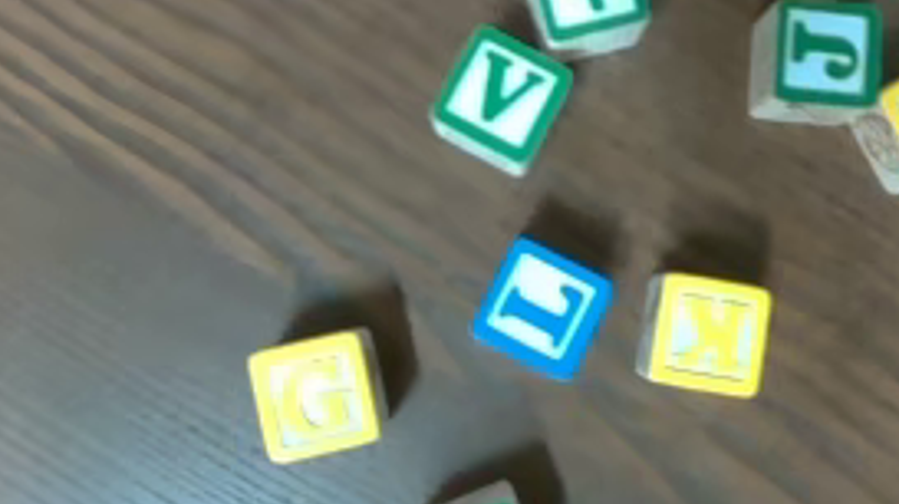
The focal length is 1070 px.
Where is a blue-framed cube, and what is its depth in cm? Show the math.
Location: (551, 298)
Endpoints: (492, 284), (595, 335)
Span in pixels = sqrt((595 - 492)^2 + (335 - 284)^2) = 115 px
Actual span ≈ 3.1 cm
Distance from the camera = focal length * actual span / span in pixels = 1070 * 3.1 / 115 = 28.8 cm
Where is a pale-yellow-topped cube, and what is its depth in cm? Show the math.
Location: (317, 373)
Endpoints: (256, 410), (378, 382)
Span in pixels = sqrt((378 - 256)^2 + (410 - 382)^2) = 125 px
Actual span ≈ 3.3 cm
Distance from the camera = focal length * actual span / span in pixels = 1070 * 3.3 / 125 = 28.2 cm
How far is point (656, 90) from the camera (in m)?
0.327
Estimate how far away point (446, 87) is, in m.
0.293
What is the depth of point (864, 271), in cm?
32.7
